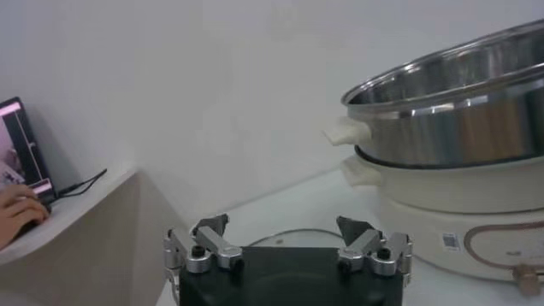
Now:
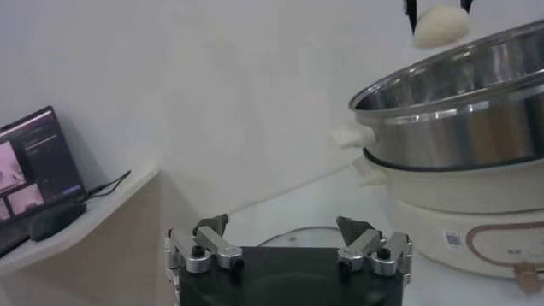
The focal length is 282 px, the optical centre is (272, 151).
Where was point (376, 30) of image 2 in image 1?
[367, 29]
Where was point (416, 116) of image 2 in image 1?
[412, 111]
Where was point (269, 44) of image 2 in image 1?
[258, 40]
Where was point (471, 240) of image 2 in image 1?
[469, 242]
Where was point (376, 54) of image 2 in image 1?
[366, 53]
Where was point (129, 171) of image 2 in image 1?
[105, 170]
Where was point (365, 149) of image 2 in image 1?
[357, 147]
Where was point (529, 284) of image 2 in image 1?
[529, 287]
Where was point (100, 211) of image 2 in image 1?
[72, 211]
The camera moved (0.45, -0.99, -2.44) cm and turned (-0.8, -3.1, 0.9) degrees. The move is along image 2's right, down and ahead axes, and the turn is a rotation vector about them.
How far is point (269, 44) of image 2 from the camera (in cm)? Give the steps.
In image 1: (258, 40)
Lens distortion: small
Corrected for the turn = (258, 40) rotated by (0.8, 3.1, -0.9) degrees = (271, 36)
Shift in y = 36 - 44 = -8 px, too small to triangulate
Depth by eye ≈ 65.0 cm
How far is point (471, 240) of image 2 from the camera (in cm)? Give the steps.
In image 1: (469, 242)
Lens distortion: small
Corrected for the turn = (469, 242) rotated by (0.8, 3.1, -0.9) degrees = (493, 238)
Shift in x = 493 - 471 = 22 px
Pixels from centre = 493 - 272 = 221 px
Depth = (focal length * move right - pixels from centre * move ahead) / shift = (282 * 0.45 - 221 * (-2.44)) / 22 = (126.9 - (-539.24)) / 22 = 666.14 / 22 = 30.3 cm
